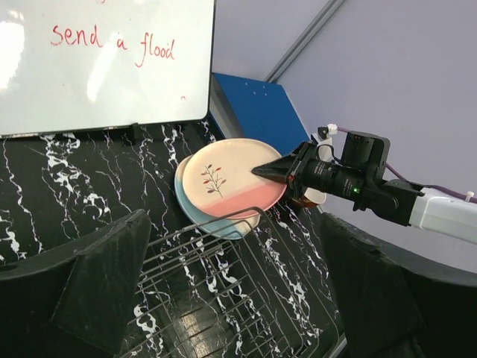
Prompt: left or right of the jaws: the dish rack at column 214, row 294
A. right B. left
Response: B

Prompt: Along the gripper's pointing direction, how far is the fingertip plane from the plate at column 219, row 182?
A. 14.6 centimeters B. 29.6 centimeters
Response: B

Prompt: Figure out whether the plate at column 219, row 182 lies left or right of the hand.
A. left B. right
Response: A

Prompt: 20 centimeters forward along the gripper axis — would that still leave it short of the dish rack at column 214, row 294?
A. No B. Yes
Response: A

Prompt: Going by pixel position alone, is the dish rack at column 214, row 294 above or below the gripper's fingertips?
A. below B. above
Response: A

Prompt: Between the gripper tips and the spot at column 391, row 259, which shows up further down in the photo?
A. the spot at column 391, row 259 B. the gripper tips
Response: A

